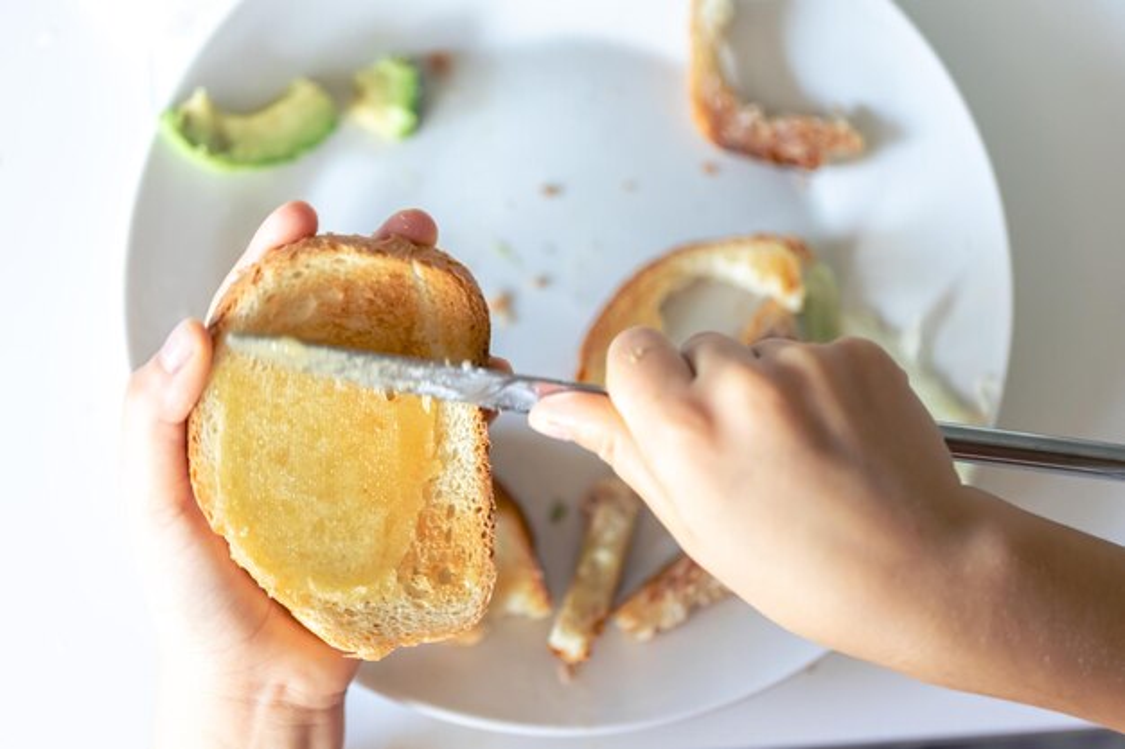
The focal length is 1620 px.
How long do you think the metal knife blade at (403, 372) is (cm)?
9.7 centimetres
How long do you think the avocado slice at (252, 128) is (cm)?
5.6 centimetres
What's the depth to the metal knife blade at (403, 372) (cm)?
41.4 centimetres
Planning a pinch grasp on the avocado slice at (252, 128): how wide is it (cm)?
1.8 centimetres
